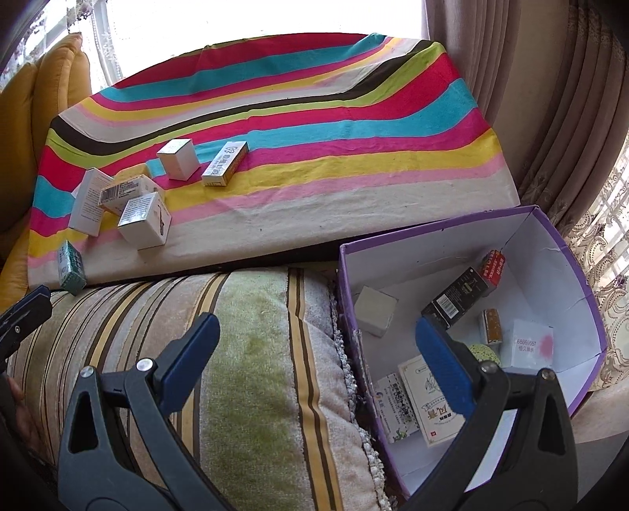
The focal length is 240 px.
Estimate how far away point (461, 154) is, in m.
0.301
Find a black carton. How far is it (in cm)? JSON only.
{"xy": [458, 296], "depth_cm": 24.2}
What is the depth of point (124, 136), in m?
0.390
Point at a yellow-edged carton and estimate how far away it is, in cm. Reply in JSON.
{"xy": [225, 164], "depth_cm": 25.8}
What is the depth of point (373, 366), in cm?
23.3
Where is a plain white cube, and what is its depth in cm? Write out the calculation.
Pixel: (375, 310)
Opposite edges: (365, 331), (381, 292)
Apparent size = sqrt((381 - 365)**2 + (331 - 292)**2) = 42 px
Actual size ~ 4.6 cm
Depth = focal length * actual size / apparent size = 240 * 4.6 / 42 = 26.3 cm
